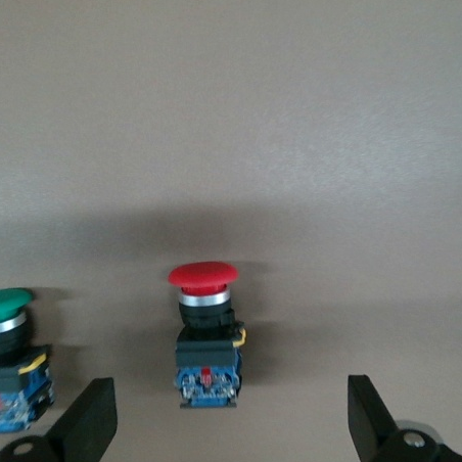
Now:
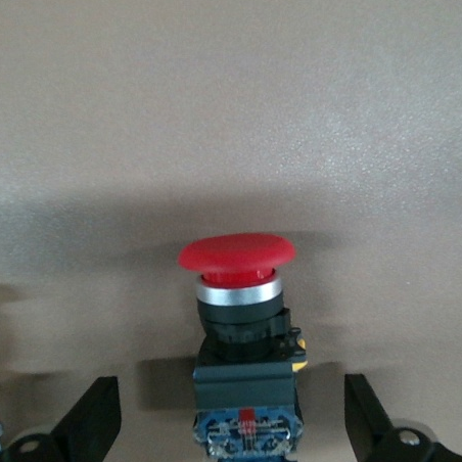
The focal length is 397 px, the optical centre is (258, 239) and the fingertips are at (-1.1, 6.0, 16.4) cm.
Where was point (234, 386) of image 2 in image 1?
[198, 354]
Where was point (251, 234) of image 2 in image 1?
[213, 262]
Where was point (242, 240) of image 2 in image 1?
[207, 266]
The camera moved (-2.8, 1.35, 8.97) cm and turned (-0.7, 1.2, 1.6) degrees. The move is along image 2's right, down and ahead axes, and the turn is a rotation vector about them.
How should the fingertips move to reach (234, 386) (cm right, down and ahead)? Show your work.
Match in image 1: (198, 354)
Lens distortion: small
Without the rotation = (198, 354) rotated by (0.7, -1.2, -1.6) degrees = (193, 351)
Shift in x = 193 - 234 = -41 px
Pixels from centre = 193 - 258 = -65 px
Depth = (focal length * move right - pixels from centre * move ahead) / shift = (397 * (-2.8) - (-65) * 8.97) / (-41) = (-1111.6 - (-583.05)) / (-41) = -528.55 / (-41) = 12.9 cm
Right of the camera = (x - centre x) * depth / focal length = (234 - 258) * 12.9 / 397 = -0.8 cm
Down from the camera = (y - centre y) * depth / focal length = (386 - 239) * 12.9 / 397 = 4.8 cm
From the fingertips = (right, down, depth) - fingertips = (-0.8, 4.8, 12.9) - (-1.1, 6.0, 16.4) = (0.3, -1.2, -3.5) cm
Between the fingers? maybe
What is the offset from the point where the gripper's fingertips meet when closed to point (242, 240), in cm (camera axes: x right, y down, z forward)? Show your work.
Match in image 1: (207, 266)
Lens distortion: small
Without the rotation = (207, 266) rotated by (0.7, -1.2, -1.6) degrees = (199, 263)
Shift in x = 199 - 242 = -43 px
Pixels from centre = 199 - 258 = -59 px
Depth = (focal length * move right - pixels from centre * move ahead) / shift = (397 * (-2.8) - (-59) * 8.97) / (-43) = (-1111.6 - (-529.23)) / (-43) = -582.37 / (-43) = 13.5 cm
Right of the camera = (x - centre x) * depth / focal length = (242 - 258) * 13.5 / 397 = -0.5 cm
Down from the camera = (y - centre y) * depth / focal length = (240 - 239) * 13.5 / 397 = 0.0 cm
From the fingertips = (right, down, depth) - fingertips = (-0.5, 0.0, 13.5) - (-1.1, 6.0, 16.4) = (0.6, -6.0, -2.9) cm
Between the fingers? no
